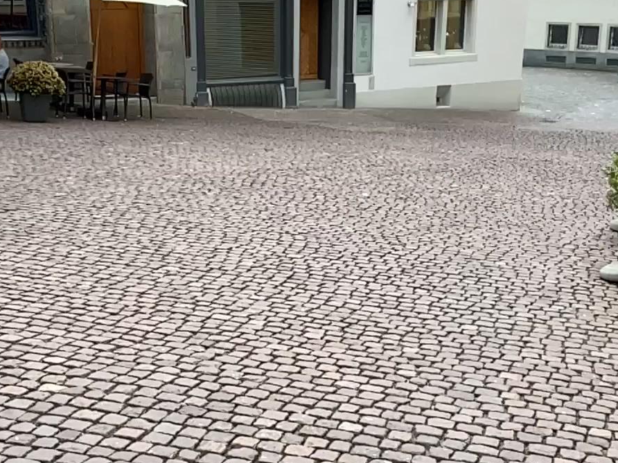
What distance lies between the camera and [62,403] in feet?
13.3

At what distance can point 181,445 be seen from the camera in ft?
12.3

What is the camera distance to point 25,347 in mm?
4703

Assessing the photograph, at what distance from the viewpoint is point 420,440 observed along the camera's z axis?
3955 millimetres

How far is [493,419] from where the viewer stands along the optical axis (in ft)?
13.8
